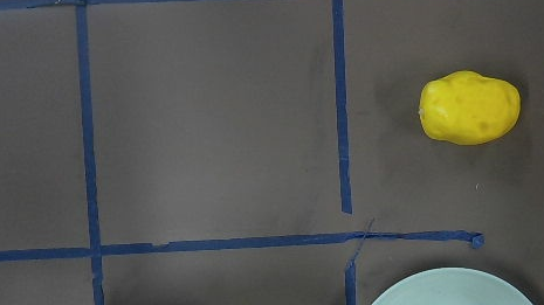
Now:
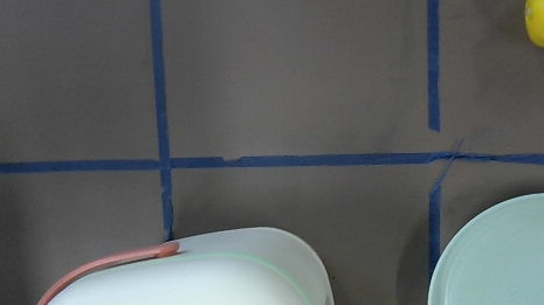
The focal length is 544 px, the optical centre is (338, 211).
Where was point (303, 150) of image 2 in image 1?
[227, 234]
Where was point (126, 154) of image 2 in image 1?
[57, 243]
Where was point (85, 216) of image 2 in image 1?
[15, 303]
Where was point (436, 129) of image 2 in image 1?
[349, 211]
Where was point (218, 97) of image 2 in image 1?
[145, 187]
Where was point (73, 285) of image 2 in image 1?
out of view
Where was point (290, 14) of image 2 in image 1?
[212, 112]
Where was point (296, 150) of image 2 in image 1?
[221, 234]
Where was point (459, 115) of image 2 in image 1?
[368, 199]
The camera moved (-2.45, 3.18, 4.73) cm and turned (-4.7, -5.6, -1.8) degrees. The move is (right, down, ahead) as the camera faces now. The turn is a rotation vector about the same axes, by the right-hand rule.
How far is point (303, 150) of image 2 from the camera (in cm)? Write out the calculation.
Match in image 1: (227, 234)
Lens distortion: small
Without the rotation = (227, 234) rotated by (4.7, 5.6, 1.8) degrees = (282, 187)
Shift in y = 187 - 150 = 37 px
Pixels from centre = 187 - 211 = -24 px
Depth = (focal length × move down - pixels from centre × move ahead) / shift = (544 × 3.18 - (-24) × 4.73) / 37 = (1729.92 - (-113.52)) / 37 = 1843.44 / 37 = 49.8 cm
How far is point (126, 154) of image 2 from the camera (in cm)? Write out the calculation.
Match in image 1: (57, 243)
Lens distortion: small
Without the rotation = (57, 243) rotated by (4.7, 5.6, 1.8) degrees = (121, 190)
Shift in y = 190 - 154 = 36 px
Pixels from centre = 190 - 211 = -21 px
Depth = (focal length × move down - pixels from centre × move ahead) / shift = (544 × 3.18 - (-21) × 4.73) / 36 = (1729.92 - (-99.33)) / 36 = 1829.25 / 36 = 50.8 cm
